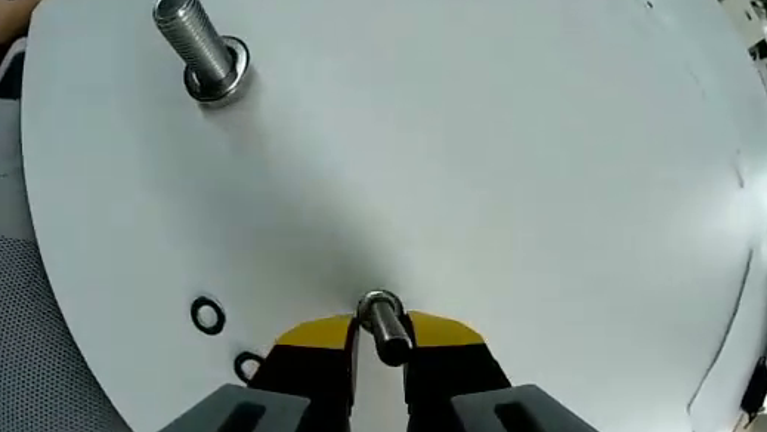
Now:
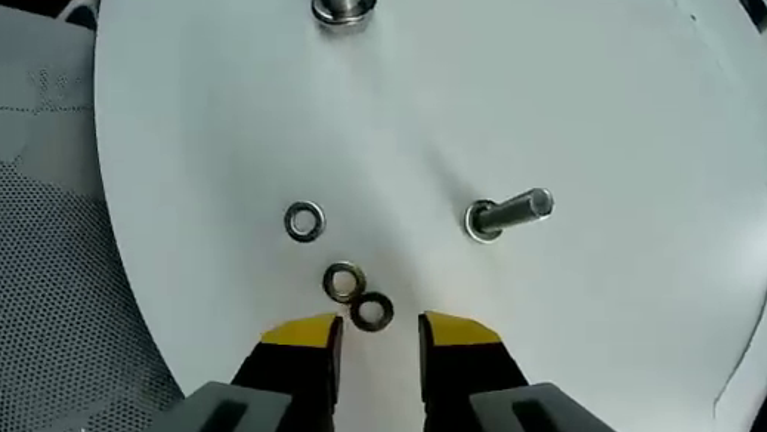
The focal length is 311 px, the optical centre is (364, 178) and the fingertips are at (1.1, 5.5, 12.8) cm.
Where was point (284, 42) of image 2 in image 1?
[171, 117]
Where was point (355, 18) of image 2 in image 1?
[229, 90]
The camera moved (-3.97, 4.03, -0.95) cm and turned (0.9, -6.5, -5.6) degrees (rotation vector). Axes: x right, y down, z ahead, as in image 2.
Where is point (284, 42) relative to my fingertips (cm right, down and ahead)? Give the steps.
Same point in image 1: (171, 117)
Lens distortion: significant, but it mostly cancels in the depth
With the camera's turn undone = (171, 117) rotated by (-0.9, 6.5, 5.6) degrees = (223, 110)
Parallax in y = 110 - 42 = 68 px
Pixels from centre = 110 - 178 = -68 px
Depth = (focal length * move down - pixels from centre * move ahead) / parallax = (311 * 4.03 - (-68) * (-0.95)) / 68 = (1253.33 - 64.6) / 68 = 1188.73 / 68 = 17.5 cm
Right of the camera ≈ -5.0 cm
Down from the camera ≈ -8.4 cm
Offset = (right, down, depth) - fingertips = (-5.0, -8.4, 17.5) - (1.1, 5.5, 12.8) = (-6.1, -13.9, 4.7) cm
Between the fingers? no
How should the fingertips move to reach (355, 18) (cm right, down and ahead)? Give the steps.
Same point in image 1: (229, 90)
Lens distortion: too large to triangulate
Depth by eye ≈ 15.4 cm
Right of the camera ≈ -0.5 cm
Down from the camera ≈ -8.7 cm
Offset = (right, down, depth) - fingertips = (-0.5, -8.7, 15.4) - (1.1, 5.5, 12.8) = (-1.6, -14.2, 2.6) cm
Between the fingers? no
